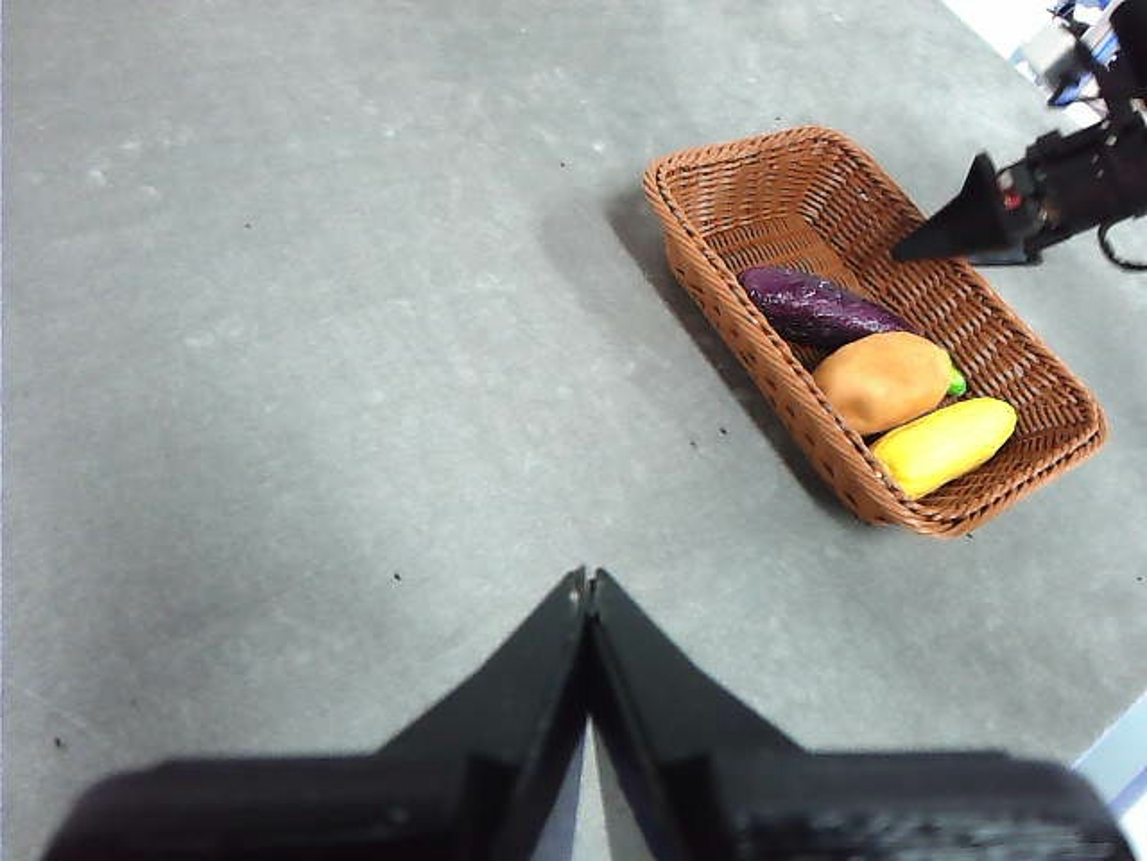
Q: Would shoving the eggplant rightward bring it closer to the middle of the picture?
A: no
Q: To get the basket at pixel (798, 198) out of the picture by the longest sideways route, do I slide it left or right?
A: left
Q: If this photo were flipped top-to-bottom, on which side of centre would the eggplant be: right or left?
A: right
